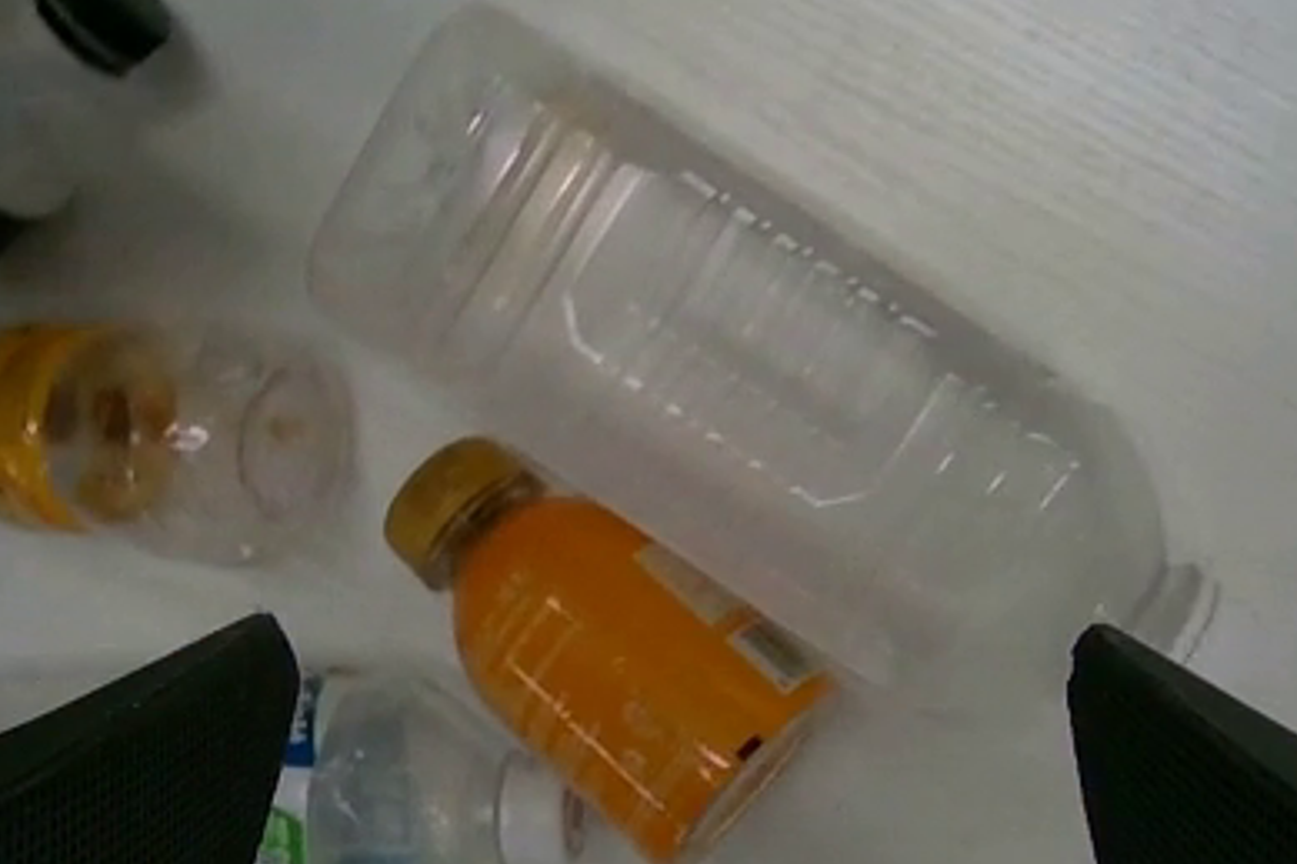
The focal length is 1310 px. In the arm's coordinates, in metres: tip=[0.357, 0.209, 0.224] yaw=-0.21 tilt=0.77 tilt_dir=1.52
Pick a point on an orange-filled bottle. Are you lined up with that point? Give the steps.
Orange-filled bottle: at (625, 668)
Going straight down, the gripper lands at: (805, 483)
Offset right in the picture ~ -0.042 m
Offset up in the picture ~ -0.045 m
Picture right, in the arm's axes = (cos(yaw), sin(yaw)) = (cos(-0.21), sin(-0.21)) = (0.978, -0.208)
Picture up, in the arm's axes = (-sin(yaw), cos(yaw)) = (0.208, 0.978)
Move = offset right * picture right + offset up * picture up = -0.042 * (0.978, -0.208) + (-0.045) * (0.208, 0.978) = (-0.050, -0.035) m
New position = tip + move = (0.357, 0.209) + (-0.050, -0.035) = (0.307, 0.174) m
Length of the move = sqrt((-0.050)**2 + (-0.035)**2) = 0.061 m
Lined up (within 0.02 m)? 0.061 >= 0.02, so no
